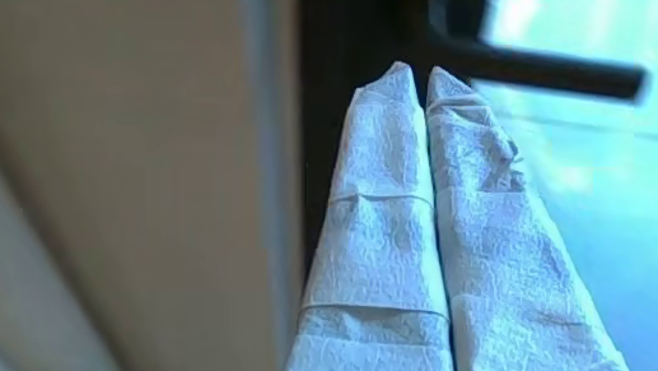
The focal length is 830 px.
Estimate the true distance between the spot at (119, 343) and the spot at (596, 189). (in inches)

~43.5 inches.

Can you tell how far the spot at (612, 29) is from the camera? (in inches)

~68.1 inches.

For this image, determine the depth of the spot at (596, 189). (in inches)

~60.9 inches.

Of the two, the spot at (119, 343) and the spot at (121, 73), which one is farther back?

The spot at (119, 343).

Tell me the distance from the viewpoint to the spot at (147, 117). (in inches)

~16.4 inches.

